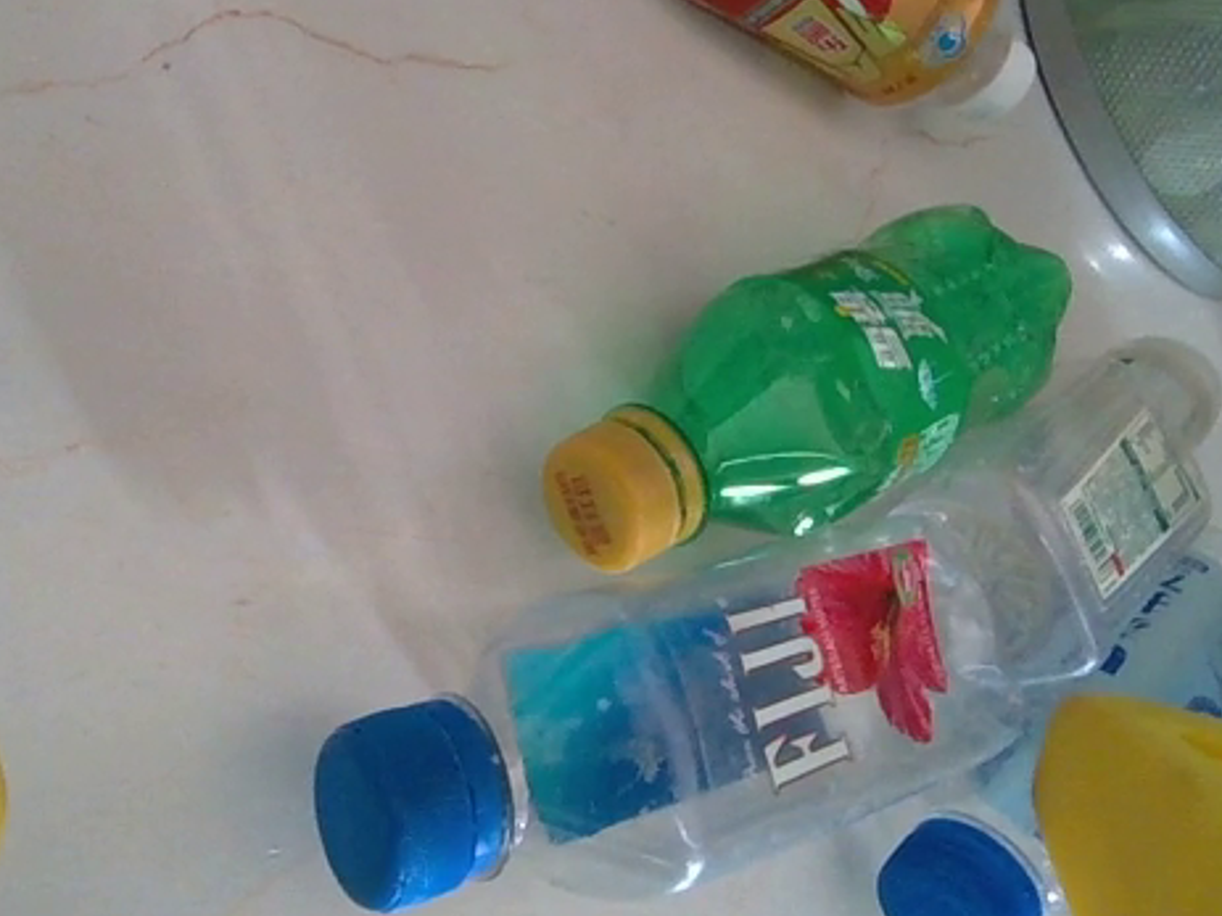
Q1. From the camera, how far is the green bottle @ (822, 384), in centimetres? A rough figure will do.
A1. 22 cm.

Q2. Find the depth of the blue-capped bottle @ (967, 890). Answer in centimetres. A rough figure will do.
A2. 23 cm.

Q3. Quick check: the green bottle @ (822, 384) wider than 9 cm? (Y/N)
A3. N.

